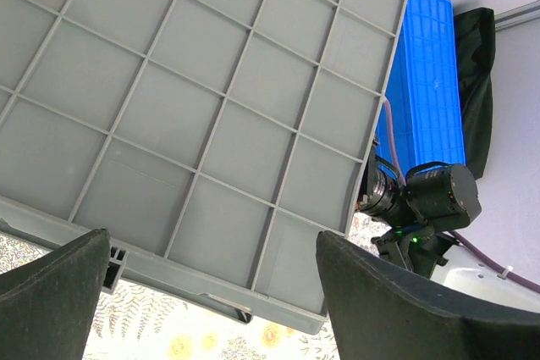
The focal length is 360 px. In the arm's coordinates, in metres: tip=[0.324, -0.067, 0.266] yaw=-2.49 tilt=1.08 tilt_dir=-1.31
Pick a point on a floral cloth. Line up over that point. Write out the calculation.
Floral cloth: pixel (160, 344)
Where the gripper would land: (155, 229)
Gap right in the picture ≈ 0.110 m
Gap up in the picture ≈ -0.138 m
Picture right, in the arm's axes = (cos(yaw), sin(yaw)) = (cos(-2.49), sin(-2.49)) = (-0.795, -0.606)
Picture up, in the arm's axes = (-sin(yaw), cos(yaw)) = (0.606, -0.795)
Move = gap right * picture right + gap up * picture up = 0.110 * (-0.795, -0.606) + (-0.138) * (0.606, -0.795) = (-0.171, 0.043) m
New position = tip + move = (0.324, -0.067) + (-0.171, 0.043) = (0.153, -0.024) m
Length of the move = sqrt((-0.171)^2 + 0.043^2) = 0.176 m
Lined up before the move (within 0.02 m)? 0.176 >= 0.02, so no
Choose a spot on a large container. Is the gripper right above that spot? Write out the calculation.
Large container: pixel (150, 109)
Where the gripper would land: (155, 229)
Gap right in the picture ≈ -0.002 m
Gap up in the picture ≈ 0.066 m
Picture right, in the arm's axes = (cos(yaw), sin(yaw)) = (cos(-2.49), sin(-2.49)) = (-0.795, -0.606)
Picture up, in the arm's axes = (-sin(yaw), cos(yaw)) = (0.606, -0.795)
Move = gap right * picture right + gap up * picture up = -0.002 * (-0.795, -0.606) + 0.066 * (0.606, -0.795) = (0.042, -0.051) m
New position = tip + move = (0.324, -0.067) + (0.042, -0.051) = (0.366, -0.118) m
Length of the move = sqrt(0.042^2 + (-0.051)^2) = 0.066 m
Lined up (within 0.02 m)? 0.066 >= 0.02, so no
